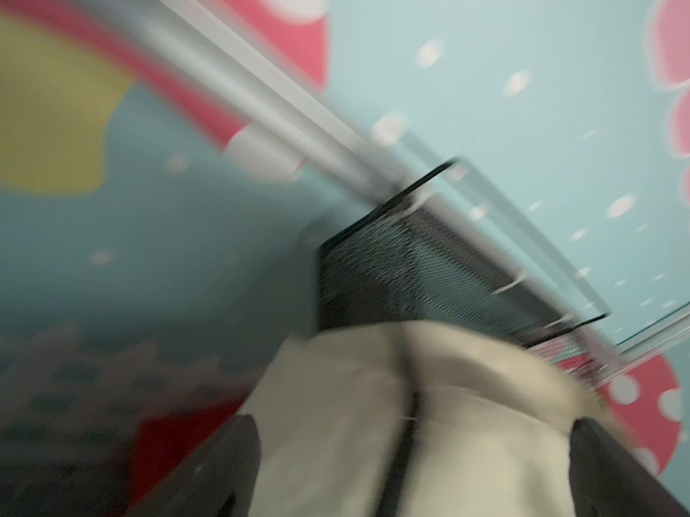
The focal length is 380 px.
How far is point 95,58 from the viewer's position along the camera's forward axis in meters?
0.207

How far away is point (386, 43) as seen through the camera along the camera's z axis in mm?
220

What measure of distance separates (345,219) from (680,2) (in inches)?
11.63

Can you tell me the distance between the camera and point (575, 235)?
15.64 inches

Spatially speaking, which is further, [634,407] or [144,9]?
[634,407]

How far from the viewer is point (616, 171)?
1.098 feet

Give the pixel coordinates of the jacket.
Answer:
(331, 423)

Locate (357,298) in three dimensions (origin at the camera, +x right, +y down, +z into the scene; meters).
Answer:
(0.010, 0.023, 0.239)

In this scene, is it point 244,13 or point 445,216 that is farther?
point 445,216

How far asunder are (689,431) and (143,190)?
0.817 m

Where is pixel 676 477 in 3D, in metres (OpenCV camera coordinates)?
(0.538, 0.335, 0.554)

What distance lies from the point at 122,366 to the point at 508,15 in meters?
0.429

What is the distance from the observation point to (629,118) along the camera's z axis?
0.291 meters

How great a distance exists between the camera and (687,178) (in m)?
0.358

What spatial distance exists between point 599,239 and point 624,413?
1.360ft

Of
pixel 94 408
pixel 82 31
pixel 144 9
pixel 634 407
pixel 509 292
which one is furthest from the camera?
pixel 634 407

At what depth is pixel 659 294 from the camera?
538 millimetres

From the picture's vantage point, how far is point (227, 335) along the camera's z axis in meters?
0.403
